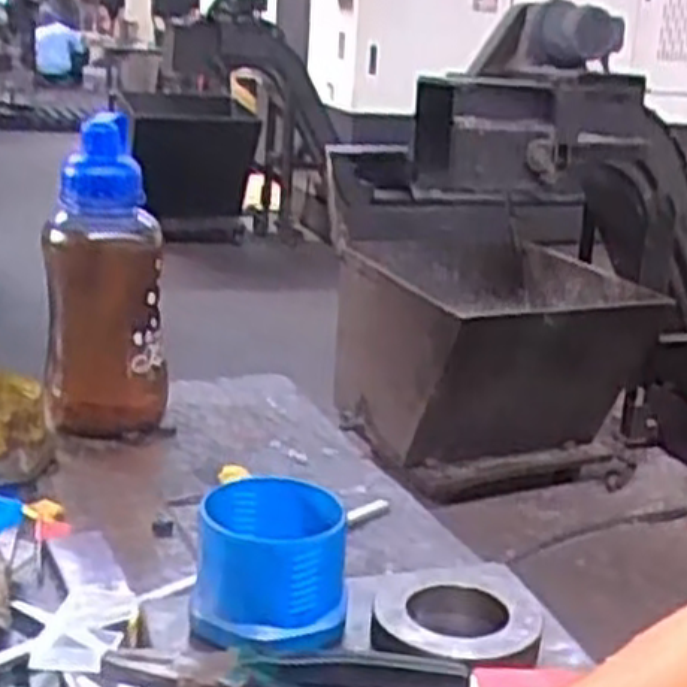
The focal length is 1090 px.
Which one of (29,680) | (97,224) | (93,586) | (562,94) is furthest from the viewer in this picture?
(562,94)

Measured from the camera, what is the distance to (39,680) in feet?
2.01

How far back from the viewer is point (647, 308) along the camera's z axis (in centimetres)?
257.5

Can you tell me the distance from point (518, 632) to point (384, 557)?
0.20m

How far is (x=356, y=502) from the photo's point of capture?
89.6cm

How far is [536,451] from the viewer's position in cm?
277.3

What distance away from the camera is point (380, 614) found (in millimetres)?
626

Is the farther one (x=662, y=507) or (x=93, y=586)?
(x=662, y=507)

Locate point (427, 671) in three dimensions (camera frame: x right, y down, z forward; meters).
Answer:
(0.045, 0.177, 0.577)

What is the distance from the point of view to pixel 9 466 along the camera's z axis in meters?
0.88

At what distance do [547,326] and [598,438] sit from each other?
1.648ft

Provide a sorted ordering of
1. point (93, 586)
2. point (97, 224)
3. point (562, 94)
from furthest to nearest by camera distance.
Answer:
point (562, 94), point (97, 224), point (93, 586)

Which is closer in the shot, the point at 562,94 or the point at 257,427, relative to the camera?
the point at 257,427

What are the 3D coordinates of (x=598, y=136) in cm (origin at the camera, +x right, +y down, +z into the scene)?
(58.3, -47.3, 248.9)

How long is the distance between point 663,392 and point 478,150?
0.83m

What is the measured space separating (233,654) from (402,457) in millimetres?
2161

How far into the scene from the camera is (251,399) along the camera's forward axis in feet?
3.65

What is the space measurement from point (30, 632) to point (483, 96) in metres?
2.17

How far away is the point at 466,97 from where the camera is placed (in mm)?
2574

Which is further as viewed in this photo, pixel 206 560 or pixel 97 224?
pixel 97 224

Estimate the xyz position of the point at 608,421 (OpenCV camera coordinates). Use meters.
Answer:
(0.700, 0.206, 2.834)

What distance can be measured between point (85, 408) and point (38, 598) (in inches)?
12.23

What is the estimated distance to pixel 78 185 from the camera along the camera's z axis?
0.95 meters
